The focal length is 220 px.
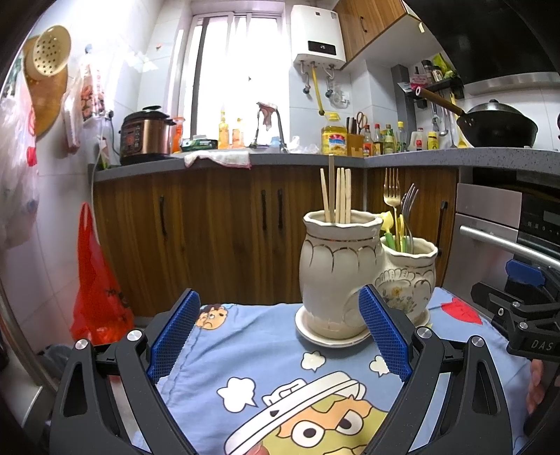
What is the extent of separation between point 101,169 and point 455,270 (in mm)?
1299

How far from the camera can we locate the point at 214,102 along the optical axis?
1286 mm

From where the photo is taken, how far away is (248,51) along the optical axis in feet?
3.936

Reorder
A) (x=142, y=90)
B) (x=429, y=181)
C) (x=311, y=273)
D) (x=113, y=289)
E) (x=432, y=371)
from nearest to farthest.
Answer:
(x=432, y=371) < (x=311, y=273) < (x=429, y=181) < (x=113, y=289) < (x=142, y=90)

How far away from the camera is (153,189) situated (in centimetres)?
72.2

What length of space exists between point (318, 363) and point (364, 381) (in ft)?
0.183

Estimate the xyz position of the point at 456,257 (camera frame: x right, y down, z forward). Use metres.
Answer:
(0.454, 0.068, 0.416)

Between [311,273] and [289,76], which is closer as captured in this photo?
[311,273]

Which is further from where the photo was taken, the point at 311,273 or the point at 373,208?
the point at 373,208

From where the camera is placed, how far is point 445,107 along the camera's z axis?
418 millimetres

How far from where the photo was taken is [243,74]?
1.249 meters

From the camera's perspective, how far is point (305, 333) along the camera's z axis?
0.743 ft

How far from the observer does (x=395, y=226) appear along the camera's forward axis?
0.884 ft

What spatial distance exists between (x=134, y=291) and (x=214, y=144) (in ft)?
3.206

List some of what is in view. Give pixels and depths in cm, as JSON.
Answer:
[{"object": "grey counter", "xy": [280, 159], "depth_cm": 76.0}, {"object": "red plastic bag", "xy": [98, 280], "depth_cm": 53.6}]

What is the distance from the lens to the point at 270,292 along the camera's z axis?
2.973 ft

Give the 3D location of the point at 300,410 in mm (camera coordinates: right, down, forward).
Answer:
(18, 161, 144)

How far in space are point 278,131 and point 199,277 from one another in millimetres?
960
